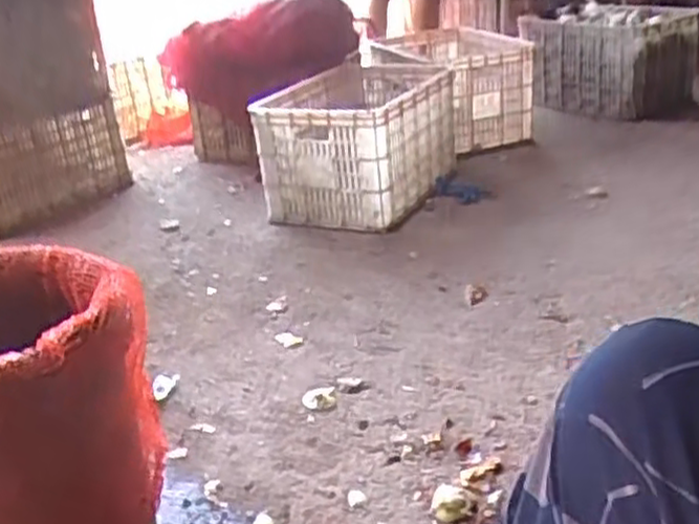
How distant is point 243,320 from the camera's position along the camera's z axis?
1418 millimetres

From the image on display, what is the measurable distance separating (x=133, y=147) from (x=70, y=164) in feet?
1.284

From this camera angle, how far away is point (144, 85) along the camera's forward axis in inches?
88.63

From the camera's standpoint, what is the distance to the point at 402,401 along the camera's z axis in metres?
1.168

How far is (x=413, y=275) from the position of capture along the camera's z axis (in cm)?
153.6

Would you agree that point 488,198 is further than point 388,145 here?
Yes

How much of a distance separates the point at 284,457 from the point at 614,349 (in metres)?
0.703

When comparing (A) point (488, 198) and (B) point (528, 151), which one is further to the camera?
(B) point (528, 151)

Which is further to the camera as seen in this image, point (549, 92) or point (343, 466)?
point (549, 92)

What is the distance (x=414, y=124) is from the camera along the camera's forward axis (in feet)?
5.676

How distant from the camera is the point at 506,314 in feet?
4.539

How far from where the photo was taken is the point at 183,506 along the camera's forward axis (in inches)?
39.77

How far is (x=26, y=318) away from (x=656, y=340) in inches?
26.57

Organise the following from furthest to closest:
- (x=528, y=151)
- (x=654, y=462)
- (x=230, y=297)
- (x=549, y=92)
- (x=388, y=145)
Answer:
(x=549, y=92) → (x=528, y=151) → (x=388, y=145) → (x=230, y=297) → (x=654, y=462)

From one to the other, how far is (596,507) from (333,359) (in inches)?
33.87

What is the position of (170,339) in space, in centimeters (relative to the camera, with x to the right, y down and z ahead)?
(-30.9, 13.3, 137.3)

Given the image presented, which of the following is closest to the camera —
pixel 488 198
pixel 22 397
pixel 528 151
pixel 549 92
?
pixel 22 397

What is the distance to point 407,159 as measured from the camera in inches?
68.73

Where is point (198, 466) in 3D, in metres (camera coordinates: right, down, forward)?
(-0.204, 0.278, 1.077)

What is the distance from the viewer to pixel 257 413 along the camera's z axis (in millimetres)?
1176

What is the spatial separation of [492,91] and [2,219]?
1.328 meters

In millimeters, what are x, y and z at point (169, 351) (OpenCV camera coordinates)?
(-302, 150, 1332)

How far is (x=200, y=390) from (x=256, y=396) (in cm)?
9.4
